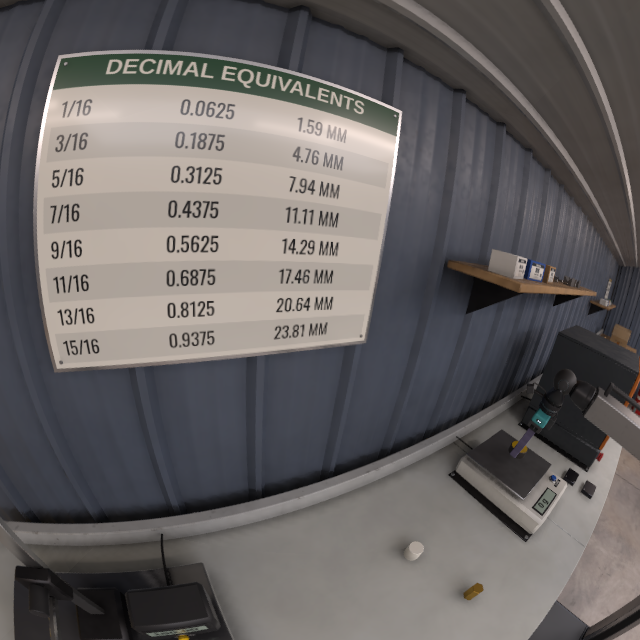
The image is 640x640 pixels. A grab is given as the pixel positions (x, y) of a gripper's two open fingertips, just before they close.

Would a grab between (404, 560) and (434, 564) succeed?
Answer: No

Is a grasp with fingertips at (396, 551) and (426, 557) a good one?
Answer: Yes

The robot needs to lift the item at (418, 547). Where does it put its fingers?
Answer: [[402, 547], [421, 559]]

